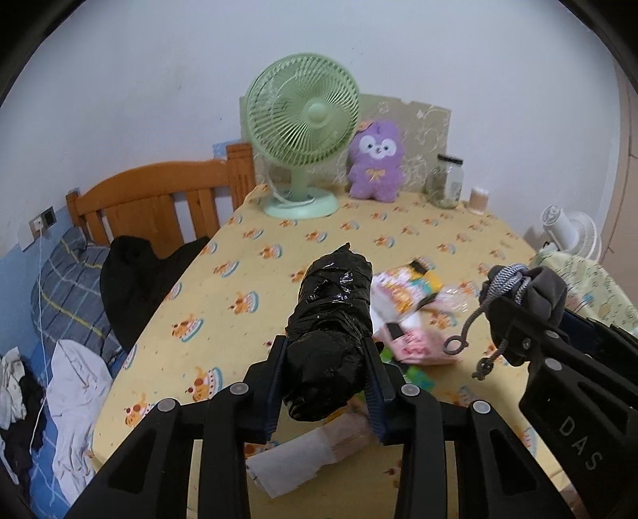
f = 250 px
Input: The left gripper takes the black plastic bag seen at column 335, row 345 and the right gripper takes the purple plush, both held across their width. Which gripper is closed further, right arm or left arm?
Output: left arm
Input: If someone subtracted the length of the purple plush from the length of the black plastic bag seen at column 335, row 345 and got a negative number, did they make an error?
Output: no
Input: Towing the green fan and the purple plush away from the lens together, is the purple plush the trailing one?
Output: no
